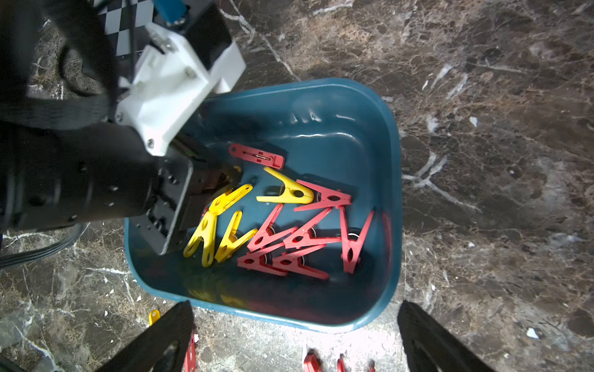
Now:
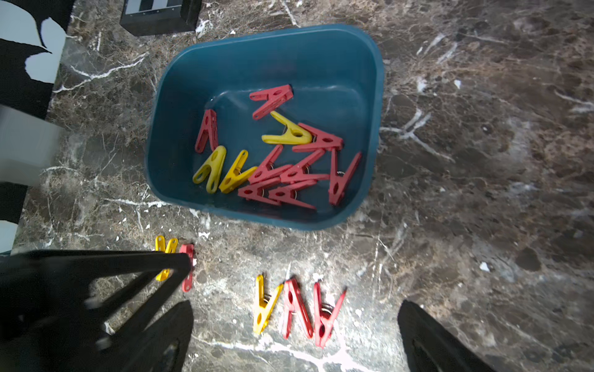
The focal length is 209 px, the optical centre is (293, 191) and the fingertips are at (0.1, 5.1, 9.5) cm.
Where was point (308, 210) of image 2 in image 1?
[320, 280]
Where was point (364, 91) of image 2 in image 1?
[369, 140]
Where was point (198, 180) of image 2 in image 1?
[190, 253]
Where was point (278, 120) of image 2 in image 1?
[273, 175]
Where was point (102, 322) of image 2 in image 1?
out of view
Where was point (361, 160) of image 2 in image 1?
[375, 218]
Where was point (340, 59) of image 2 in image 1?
[339, 109]
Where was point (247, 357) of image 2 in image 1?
out of view
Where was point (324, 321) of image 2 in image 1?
out of view
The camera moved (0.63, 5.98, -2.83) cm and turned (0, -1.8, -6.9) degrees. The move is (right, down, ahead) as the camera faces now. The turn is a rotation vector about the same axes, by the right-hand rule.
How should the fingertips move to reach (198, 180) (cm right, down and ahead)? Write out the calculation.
In image 1: (190, 253)
Lens distortion: small, but non-square pixels can throw off triangulation
Depth ≈ 27.8 cm
Right of the camera ≈ -12.7 cm
Down from the camera ≈ -1.3 cm
Offset = (right, down, depth) − fingertips = (-12.7, -1.3, 27.8) − (0.1, 5.1, 9.5) = (-12.8, -6.4, 18.3) cm
Between the fingers? no
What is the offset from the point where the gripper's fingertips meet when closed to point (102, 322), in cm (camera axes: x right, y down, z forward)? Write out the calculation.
In image 1: out of view, so can't triangulate
Depth ≈ 11.0 cm
Right of the camera ≈ -10.1 cm
Down from the camera ≈ 6.5 cm
Offset = (right, down, depth) − fingertips = (-10.1, 6.5, 11.0) − (0.1, 5.1, 9.5) = (-10.2, 1.4, 1.5) cm
Between the fingers? no
